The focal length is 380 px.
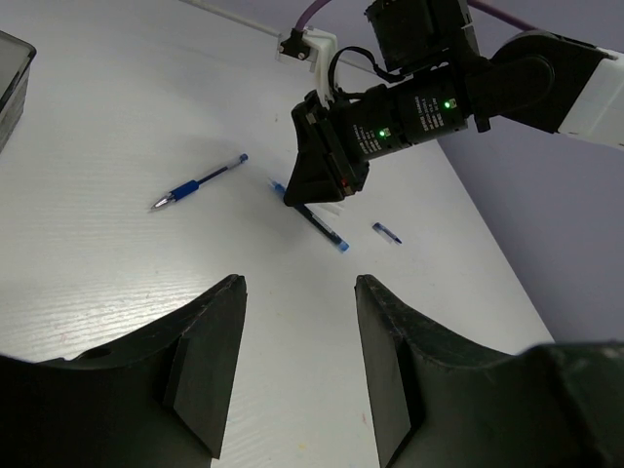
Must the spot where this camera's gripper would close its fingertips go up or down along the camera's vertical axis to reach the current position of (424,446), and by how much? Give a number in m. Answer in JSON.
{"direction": "down", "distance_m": 0.020}

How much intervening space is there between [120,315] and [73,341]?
3.3cm

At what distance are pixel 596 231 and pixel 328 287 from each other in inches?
22.36

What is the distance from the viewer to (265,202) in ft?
1.357

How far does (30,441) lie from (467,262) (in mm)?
653

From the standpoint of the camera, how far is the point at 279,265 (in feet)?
1.252

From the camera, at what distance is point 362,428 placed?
34.4cm

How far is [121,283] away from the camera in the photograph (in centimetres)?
28.0

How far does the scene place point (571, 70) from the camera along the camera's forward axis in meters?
0.255

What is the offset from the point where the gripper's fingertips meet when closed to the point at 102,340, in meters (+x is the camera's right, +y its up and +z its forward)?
(-0.137, -0.052, 0.105)

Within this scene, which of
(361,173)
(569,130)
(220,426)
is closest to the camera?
(220,426)

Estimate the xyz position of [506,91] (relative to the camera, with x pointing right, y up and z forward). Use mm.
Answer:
(138, 107, 272)

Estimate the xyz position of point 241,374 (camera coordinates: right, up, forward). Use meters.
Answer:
(-0.058, -0.107, 0.301)

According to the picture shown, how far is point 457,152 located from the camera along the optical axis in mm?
861

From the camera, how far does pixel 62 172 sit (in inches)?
11.61

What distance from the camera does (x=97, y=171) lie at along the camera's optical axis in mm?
313

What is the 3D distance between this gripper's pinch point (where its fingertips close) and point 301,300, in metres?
0.232

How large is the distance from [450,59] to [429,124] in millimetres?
50

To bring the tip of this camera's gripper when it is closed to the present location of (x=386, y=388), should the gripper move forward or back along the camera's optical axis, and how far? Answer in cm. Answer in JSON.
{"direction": "back", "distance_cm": 6.0}

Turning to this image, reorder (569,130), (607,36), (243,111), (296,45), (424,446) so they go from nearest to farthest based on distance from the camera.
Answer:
(424,446)
(569,130)
(296,45)
(243,111)
(607,36)

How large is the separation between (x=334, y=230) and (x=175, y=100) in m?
0.229

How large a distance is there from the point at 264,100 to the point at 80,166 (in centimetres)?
26.8

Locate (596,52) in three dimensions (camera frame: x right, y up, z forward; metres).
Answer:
(0.184, 0.122, 0.247)

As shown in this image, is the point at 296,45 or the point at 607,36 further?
the point at 607,36

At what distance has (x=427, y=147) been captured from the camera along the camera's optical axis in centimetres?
77.8

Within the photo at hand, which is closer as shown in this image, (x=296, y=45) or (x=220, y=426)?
(x=220, y=426)
